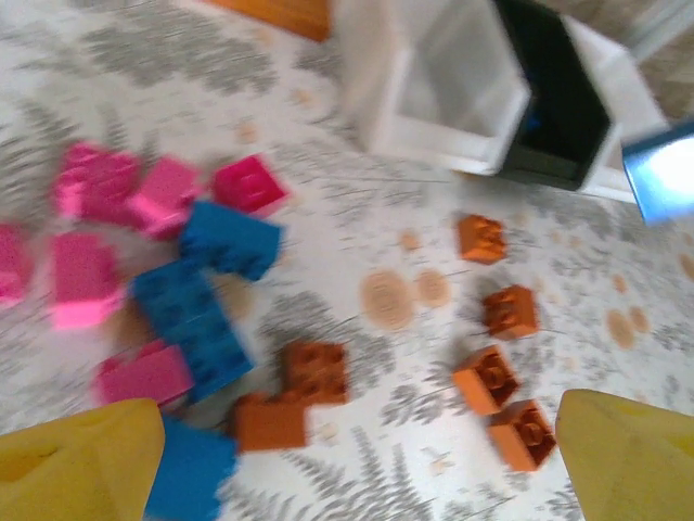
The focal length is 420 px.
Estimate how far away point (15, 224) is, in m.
0.193
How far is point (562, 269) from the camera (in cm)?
38.9
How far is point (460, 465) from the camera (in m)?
0.255
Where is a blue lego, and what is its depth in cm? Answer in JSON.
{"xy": [222, 239], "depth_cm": 20.5}
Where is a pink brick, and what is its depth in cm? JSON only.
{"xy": [244, 185], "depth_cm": 23.5}
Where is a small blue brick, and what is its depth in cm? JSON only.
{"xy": [198, 458], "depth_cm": 16.4}
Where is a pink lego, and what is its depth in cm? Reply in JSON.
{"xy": [157, 375], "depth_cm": 16.9}
